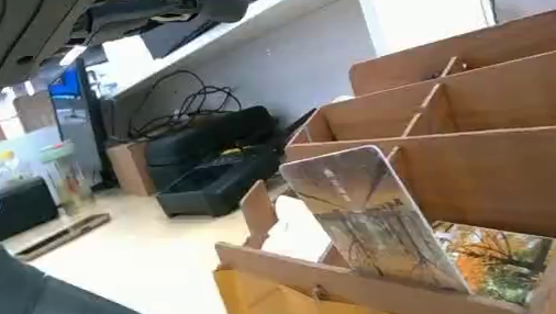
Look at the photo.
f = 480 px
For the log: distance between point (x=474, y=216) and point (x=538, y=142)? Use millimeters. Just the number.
51
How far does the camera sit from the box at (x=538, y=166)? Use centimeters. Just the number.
17.4
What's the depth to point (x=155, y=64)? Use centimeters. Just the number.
82.6
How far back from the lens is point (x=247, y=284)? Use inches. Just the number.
10.1
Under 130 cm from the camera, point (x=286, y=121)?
yes
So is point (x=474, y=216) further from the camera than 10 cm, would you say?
yes
